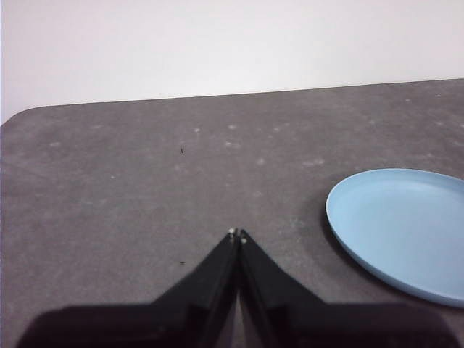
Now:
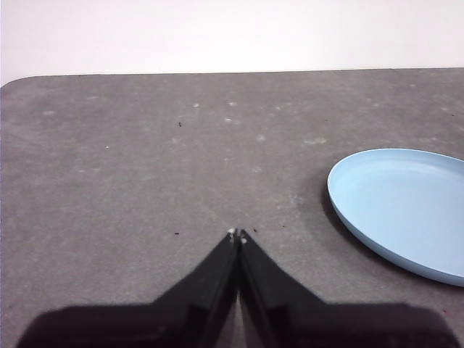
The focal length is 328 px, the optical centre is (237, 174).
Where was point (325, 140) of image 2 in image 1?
[323, 161]
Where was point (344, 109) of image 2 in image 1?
[340, 127]
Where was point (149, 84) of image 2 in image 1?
[151, 110]
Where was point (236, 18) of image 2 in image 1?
[233, 43]
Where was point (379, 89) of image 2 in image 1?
[375, 105]
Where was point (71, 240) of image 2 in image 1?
[81, 274]
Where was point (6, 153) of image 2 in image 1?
[16, 187]
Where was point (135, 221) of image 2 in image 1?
[141, 252]
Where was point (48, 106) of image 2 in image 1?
[54, 138]
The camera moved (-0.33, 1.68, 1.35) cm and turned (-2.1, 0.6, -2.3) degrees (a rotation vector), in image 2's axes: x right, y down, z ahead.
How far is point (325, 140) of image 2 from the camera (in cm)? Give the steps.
Same point in image 1: (323, 161)
Lens distortion: small
Without the rotation = (323, 161) rotated by (2.1, -0.6, 2.3) degrees = (320, 152)
Shift in y = 152 - 140 = 12 px
Pixels from centre = 152 - 174 = -22 px
Depth = (focal length · move down - pixels from centre · move ahead) / shift = (328 · 1.68 - (-22) · 1.35) / 12 = (551.04 - (-29.7)) / 12 = 580.74 / 12 = 48.4 cm
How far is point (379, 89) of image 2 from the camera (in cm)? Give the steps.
Same point in image 1: (375, 105)
Lens distortion: small
Without the rotation = (375, 105) rotated by (2.1, -0.6, 2.3) degrees = (375, 98)
Shift in y = 98 - 89 = 9 px, too small to triangulate
Depth by eye ≈ 67.6 cm
